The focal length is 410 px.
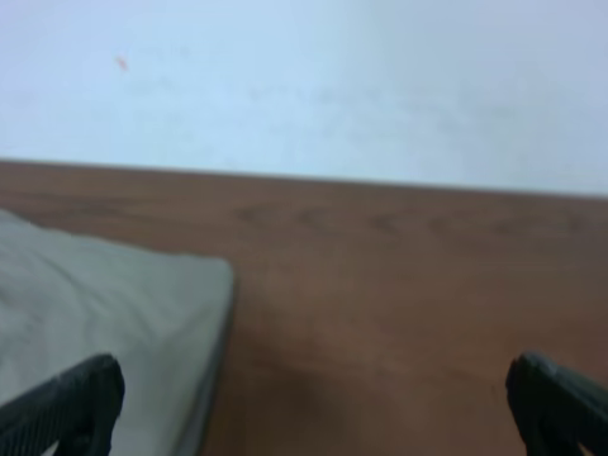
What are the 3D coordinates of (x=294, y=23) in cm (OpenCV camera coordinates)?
(-1.2, -26.0, 52.2)

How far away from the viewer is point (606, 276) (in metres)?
0.57

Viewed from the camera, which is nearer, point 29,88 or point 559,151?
point 29,88

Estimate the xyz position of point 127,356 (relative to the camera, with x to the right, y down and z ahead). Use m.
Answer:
(-0.163, 0.119, 0.384)

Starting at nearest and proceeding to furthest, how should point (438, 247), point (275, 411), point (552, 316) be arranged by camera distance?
point (275, 411), point (552, 316), point (438, 247)

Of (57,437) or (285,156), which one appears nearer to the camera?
(57,437)

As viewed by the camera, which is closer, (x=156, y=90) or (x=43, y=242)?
(x=43, y=242)

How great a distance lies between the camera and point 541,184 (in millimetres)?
705

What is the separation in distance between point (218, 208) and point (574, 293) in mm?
511

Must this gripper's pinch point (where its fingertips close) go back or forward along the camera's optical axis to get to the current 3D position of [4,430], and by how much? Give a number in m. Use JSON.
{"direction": "back", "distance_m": 0.033}

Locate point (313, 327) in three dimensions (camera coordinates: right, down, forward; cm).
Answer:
(1.1, 11.3, 47.0)

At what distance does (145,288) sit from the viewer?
0.42 meters

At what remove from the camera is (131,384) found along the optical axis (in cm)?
36.3

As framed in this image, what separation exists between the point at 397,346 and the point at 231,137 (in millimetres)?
385

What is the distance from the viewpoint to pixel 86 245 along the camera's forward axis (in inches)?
17.15

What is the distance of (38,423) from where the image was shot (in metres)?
0.07

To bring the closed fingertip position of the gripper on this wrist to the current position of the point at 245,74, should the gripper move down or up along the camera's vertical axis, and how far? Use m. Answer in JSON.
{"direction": "up", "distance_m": 0.244}

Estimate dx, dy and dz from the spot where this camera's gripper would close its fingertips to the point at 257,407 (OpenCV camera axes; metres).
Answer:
(-0.047, 0.139, 0.302)

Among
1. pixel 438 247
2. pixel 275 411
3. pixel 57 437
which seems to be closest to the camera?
pixel 57 437

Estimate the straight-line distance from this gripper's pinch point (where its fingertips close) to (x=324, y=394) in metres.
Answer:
0.34

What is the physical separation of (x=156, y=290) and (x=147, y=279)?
0.02 metres

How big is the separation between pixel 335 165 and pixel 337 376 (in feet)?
1.15

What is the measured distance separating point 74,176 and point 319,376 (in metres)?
0.47

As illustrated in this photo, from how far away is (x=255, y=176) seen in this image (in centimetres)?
66.8

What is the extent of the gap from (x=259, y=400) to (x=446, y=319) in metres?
0.24

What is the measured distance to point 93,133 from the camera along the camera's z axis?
0.62 metres

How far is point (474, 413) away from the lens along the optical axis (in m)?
0.41
